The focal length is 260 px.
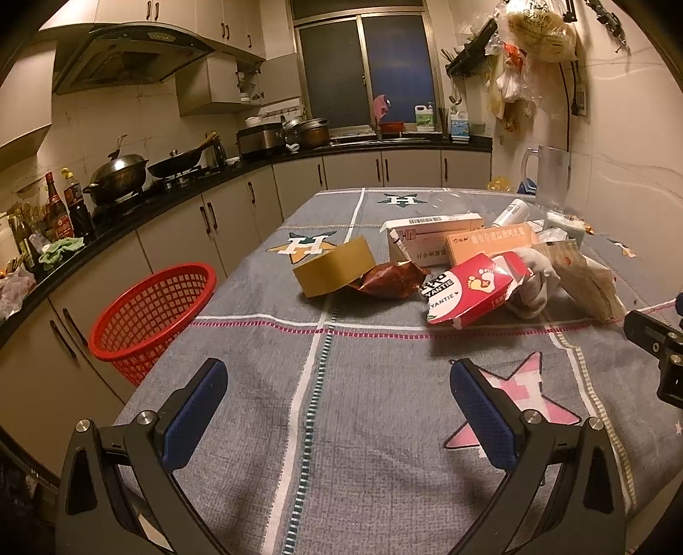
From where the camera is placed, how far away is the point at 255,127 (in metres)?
1.448

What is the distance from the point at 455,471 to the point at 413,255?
0.220 meters

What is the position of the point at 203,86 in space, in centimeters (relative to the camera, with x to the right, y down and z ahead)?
(-86.4, -125.1, 114.2)

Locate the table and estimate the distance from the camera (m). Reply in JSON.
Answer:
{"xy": [255, 427], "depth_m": 0.140}

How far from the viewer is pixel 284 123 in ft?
5.811

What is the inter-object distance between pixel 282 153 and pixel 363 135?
0.679 metres

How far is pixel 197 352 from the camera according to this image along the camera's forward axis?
0.200m

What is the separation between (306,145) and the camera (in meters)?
1.801

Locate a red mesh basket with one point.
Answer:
[149,318]

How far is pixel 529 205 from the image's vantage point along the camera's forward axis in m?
0.471

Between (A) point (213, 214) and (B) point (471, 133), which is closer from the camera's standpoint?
(A) point (213, 214)

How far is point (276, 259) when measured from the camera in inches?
13.28

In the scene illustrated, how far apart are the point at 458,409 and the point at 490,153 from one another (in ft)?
5.473

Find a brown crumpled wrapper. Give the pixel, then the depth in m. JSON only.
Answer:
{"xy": [391, 280], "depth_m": 0.224}

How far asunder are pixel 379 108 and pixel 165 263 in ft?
5.439

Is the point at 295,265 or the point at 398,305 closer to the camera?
the point at 398,305

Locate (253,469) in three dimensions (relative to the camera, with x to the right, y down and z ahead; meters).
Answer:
(-0.049, 0.105, 0.115)

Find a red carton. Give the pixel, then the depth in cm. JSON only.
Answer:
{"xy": [469, 293], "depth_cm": 17.3}

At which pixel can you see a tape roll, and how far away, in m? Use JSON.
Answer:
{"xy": [335, 272], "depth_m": 0.217}

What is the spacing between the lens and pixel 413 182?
58.80 inches

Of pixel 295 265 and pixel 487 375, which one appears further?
pixel 295 265

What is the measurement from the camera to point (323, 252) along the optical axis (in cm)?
34.3
